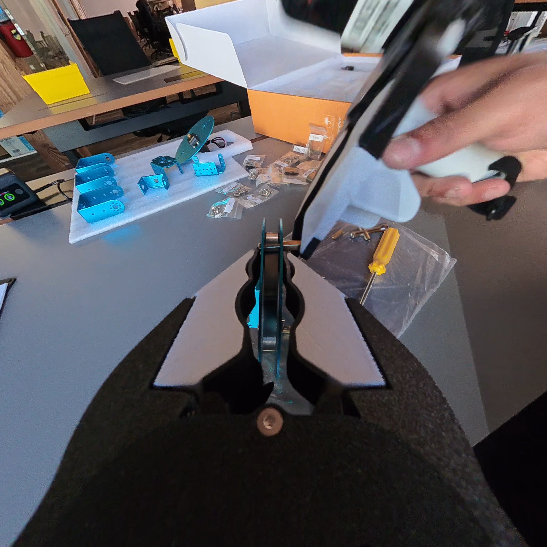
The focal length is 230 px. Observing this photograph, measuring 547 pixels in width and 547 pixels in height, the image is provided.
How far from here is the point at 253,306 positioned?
0.373ft

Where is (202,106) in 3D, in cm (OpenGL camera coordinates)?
(-34.9, 81.4, -112.1)

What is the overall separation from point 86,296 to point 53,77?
1.326m

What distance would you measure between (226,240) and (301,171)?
0.644 ft

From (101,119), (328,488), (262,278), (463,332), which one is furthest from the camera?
(101,119)

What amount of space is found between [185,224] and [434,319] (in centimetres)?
34.2

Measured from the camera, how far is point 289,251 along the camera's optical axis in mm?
147

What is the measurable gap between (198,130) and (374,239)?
0.429m

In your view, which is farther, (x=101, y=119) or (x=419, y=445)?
(x=101, y=119)

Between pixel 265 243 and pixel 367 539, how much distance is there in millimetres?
125

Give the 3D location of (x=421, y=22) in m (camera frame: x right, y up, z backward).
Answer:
(0.075, 0.128, -0.117)

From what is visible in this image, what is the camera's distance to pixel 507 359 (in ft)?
0.620

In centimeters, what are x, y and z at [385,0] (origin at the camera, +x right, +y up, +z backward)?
(6.8, 16.4, -13.8)

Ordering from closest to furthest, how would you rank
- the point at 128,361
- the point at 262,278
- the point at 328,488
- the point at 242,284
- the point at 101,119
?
the point at 328,488
the point at 128,361
the point at 242,284
the point at 262,278
the point at 101,119

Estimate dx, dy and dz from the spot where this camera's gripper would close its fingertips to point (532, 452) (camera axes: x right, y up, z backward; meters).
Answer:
(0.173, -0.134, -0.001)

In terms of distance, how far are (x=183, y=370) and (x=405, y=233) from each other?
304 mm

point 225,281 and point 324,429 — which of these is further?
point 225,281

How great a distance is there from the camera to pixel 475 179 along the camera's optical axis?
0.155 meters

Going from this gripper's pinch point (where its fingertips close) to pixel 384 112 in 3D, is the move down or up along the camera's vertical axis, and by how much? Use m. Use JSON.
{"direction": "up", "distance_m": 0.065}

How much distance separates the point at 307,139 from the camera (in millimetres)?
455

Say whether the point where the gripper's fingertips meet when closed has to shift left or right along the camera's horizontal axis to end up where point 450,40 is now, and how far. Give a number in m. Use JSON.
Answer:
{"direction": "right", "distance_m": 0.084}

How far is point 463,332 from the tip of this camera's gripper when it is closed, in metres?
0.191

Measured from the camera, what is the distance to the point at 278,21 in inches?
26.97

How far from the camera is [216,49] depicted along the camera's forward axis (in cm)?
49.4

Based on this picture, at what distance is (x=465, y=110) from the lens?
0.118 m

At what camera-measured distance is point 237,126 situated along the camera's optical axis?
599 mm

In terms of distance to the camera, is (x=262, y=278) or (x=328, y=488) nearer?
(x=328, y=488)
